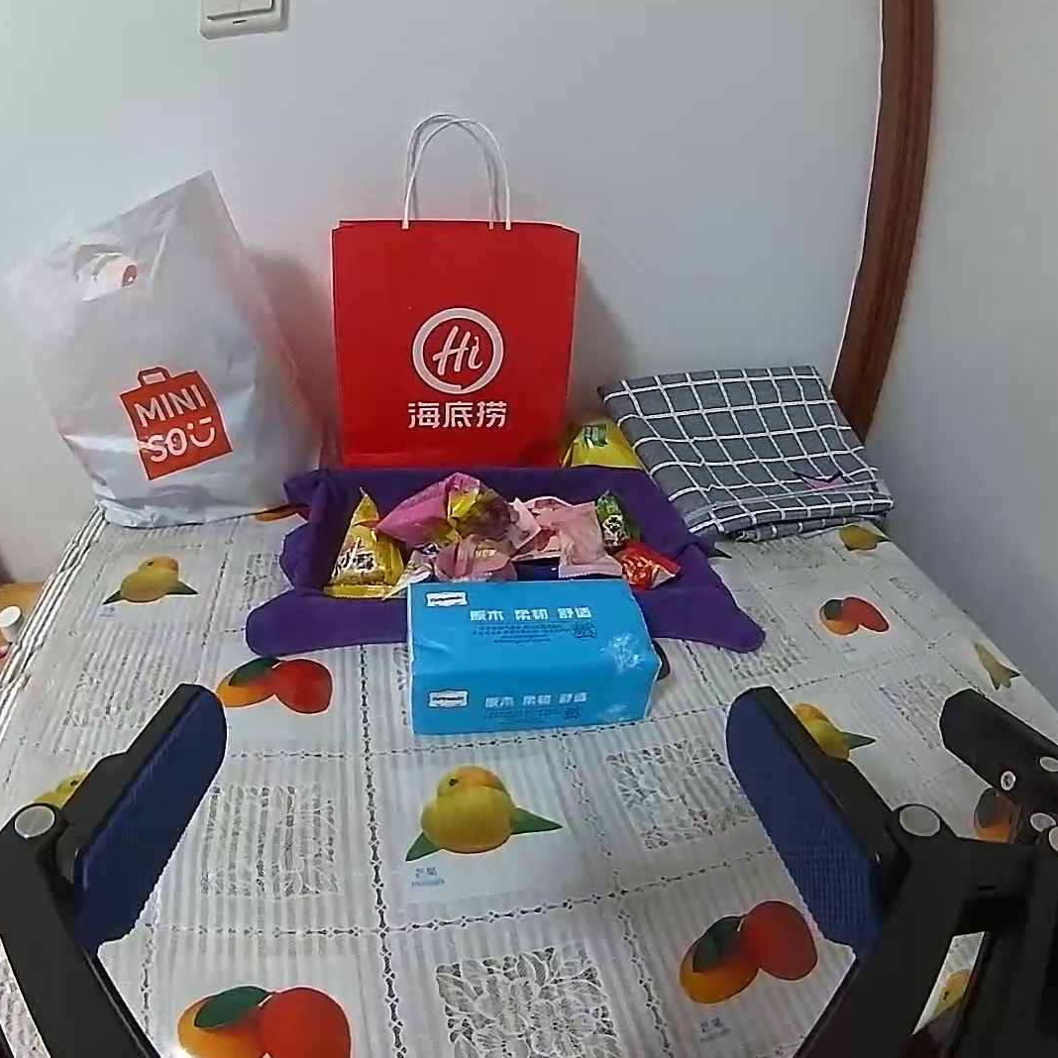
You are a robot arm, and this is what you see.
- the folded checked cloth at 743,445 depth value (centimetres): 66.4
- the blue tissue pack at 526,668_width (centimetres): 10.0
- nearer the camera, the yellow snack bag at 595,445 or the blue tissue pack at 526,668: blue tissue pack
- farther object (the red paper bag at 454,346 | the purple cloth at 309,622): red paper bag
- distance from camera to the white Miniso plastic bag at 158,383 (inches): 19.0
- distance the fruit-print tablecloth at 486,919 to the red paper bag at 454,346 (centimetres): 46.6
